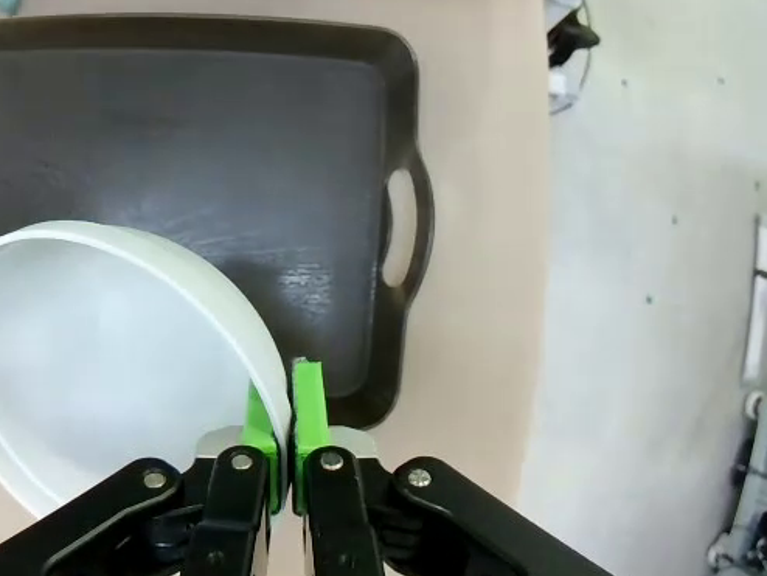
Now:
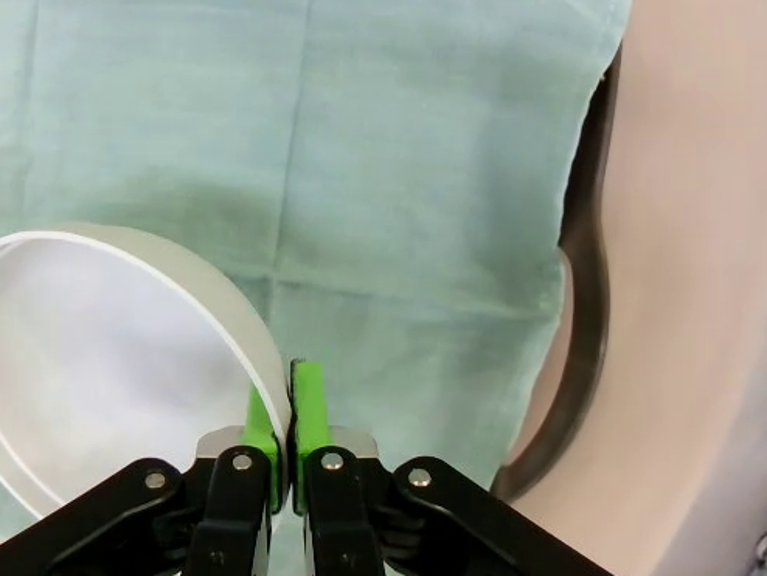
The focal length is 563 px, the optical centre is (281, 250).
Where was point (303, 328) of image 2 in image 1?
[285, 225]
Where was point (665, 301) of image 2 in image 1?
[474, 201]
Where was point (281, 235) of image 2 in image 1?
[271, 179]
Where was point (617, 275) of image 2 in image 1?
[442, 189]
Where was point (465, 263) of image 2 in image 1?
[361, 182]
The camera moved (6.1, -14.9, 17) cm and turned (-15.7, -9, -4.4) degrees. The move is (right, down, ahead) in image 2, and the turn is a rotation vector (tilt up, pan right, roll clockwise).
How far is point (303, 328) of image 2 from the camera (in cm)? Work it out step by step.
In image 1: (285, 225)
Lens distortion: small
With the camera's turn undone = (285, 225) rotated by (15.7, 9, 4.4) degrees = (386, 67)
Parallax in y = 67 - 328 = -261 px
Pixels from centre = 67 - 250 = -183 px
Depth = (focal length * move down - pixels from centre * move ahead) / parallax = (563 * (-14.9) - (-183) * 17) / (-261) = (-8388.7 - (-3111)) / (-261) = -5277.7 / (-261) = 20.2 cm
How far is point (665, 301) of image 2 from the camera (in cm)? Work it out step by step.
In image 1: (474, 201)
Lens distortion: too large to triangulate
Estimated depth: about 18.6 cm
